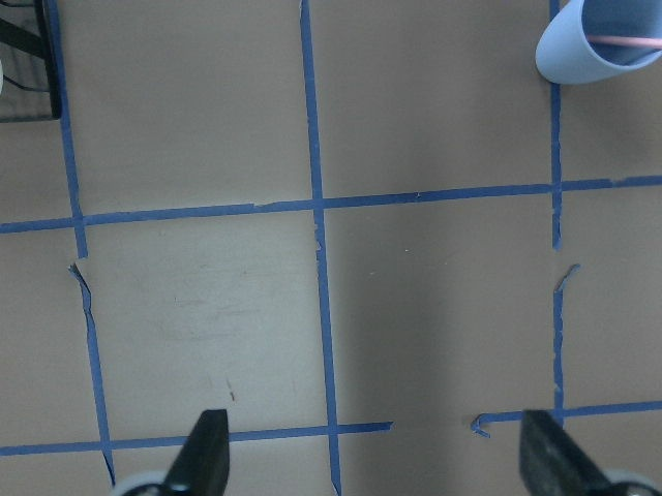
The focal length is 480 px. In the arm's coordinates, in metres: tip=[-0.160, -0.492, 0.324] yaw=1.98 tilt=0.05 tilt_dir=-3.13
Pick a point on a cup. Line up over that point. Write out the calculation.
Cup: pixel (566, 59)
Where the gripper would land: (342, 284)
Gap right in the image: about 0.189 m
Gap up in the image: about 0.198 m
Image right, in the arm's axes = (cos(yaw), sin(yaw)) = (cos(1.98), sin(1.98)) = (-0.398, 0.917)
Image up, in the arm's axes = (-sin(yaw), cos(yaw)) = (-0.917, -0.398)
Move = gap right * image right + gap up * image up = 0.189 * (-0.398, 0.917) + 0.198 * (-0.917, -0.398) = (-0.257, 0.095) m
Target = tip + move = (-0.160, -0.492) + (-0.257, 0.095) = (-0.417, -0.397) m
Length of the move = sqrt((-0.257)^2 + 0.095^2) = 0.274 m
Lined up to begin with (within 0.02 m)? 0.274 >= 0.02, so no
